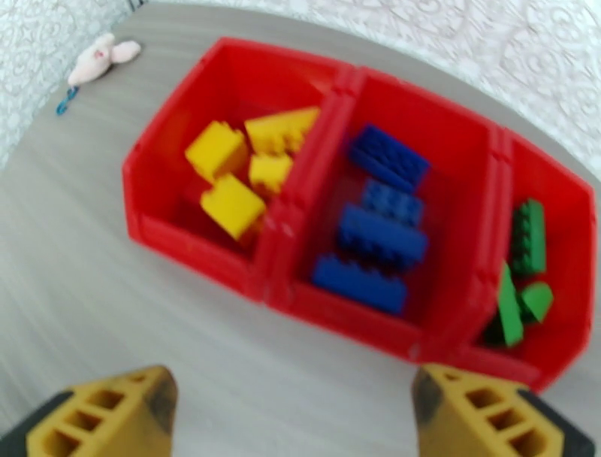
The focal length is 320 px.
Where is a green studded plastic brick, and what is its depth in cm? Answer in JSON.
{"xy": [529, 245], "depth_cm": 20.6}
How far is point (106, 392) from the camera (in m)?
0.067
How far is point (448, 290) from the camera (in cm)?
18.3
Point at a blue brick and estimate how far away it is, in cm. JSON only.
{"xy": [347, 279], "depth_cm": 20.0}
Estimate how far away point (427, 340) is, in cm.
17.5
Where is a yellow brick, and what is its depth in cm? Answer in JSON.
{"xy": [218, 152], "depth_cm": 23.6}
